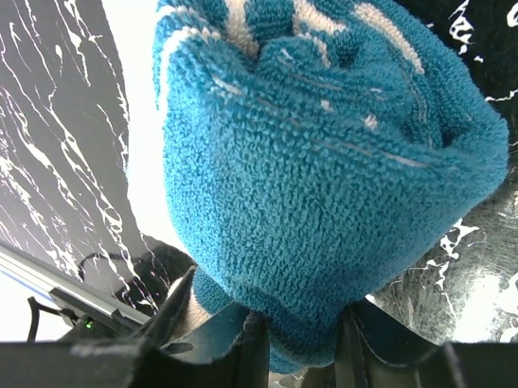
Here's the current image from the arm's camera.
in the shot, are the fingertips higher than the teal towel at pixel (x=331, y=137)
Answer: No.
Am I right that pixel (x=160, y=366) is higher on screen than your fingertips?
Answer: No.
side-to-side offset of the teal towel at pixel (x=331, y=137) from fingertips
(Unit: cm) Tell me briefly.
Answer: Roughly 0.7cm right.
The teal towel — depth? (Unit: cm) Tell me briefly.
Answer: 7.8cm, roughly.
